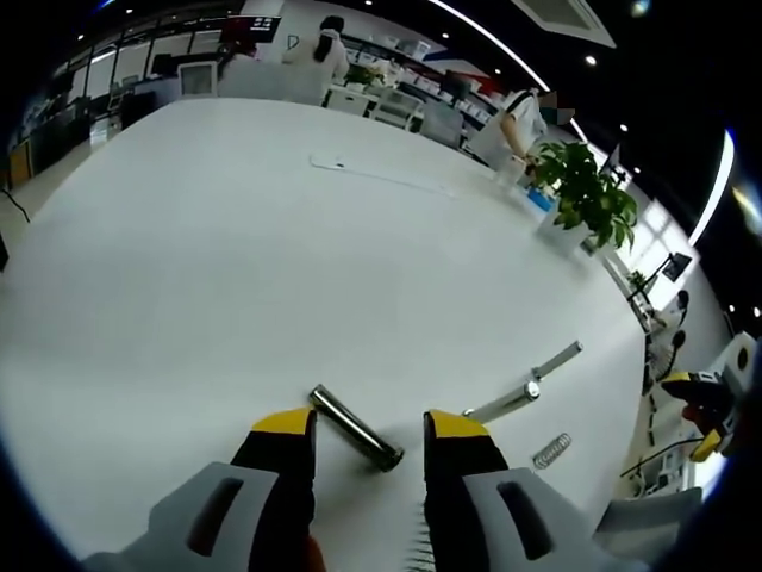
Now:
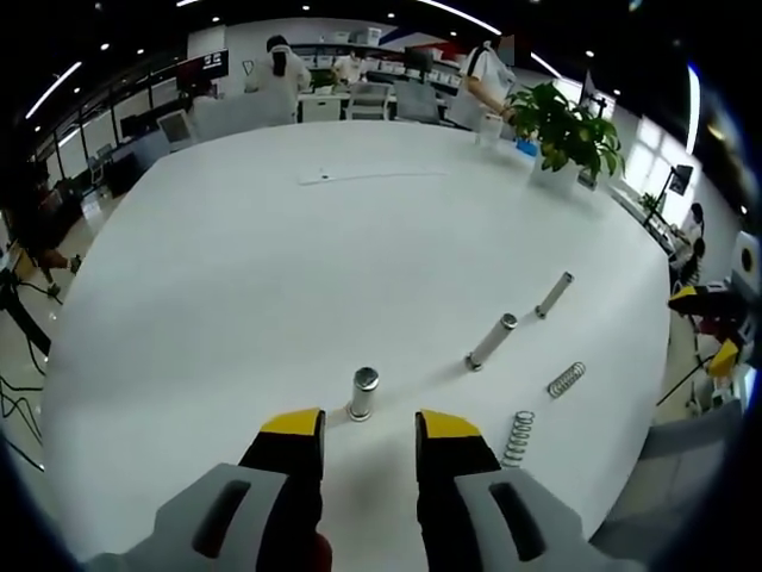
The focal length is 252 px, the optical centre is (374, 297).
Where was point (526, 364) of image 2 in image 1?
[517, 428]
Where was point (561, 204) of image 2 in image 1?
[560, 262]
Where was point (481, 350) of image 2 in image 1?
[484, 412]
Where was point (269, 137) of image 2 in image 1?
[291, 112]
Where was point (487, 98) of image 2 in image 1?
[514, 141]
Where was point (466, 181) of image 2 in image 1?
[480, 215]
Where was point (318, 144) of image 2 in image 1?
[339, 133]
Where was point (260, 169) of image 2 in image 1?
[272, 139]
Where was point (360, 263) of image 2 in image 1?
[360, 273]
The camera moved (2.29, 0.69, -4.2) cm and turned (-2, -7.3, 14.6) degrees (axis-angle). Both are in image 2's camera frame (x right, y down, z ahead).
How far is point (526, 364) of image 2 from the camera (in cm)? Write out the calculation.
Same point in image 1: (517, 428)
Lens distortion: too large to triangulate
Depth by eye ~ 18.8 cm
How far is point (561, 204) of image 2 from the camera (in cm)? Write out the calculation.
Same point in image 1: (560, 262)
Lens distortion: too large to triangulate
Depth by eye ~ 50.3 cm
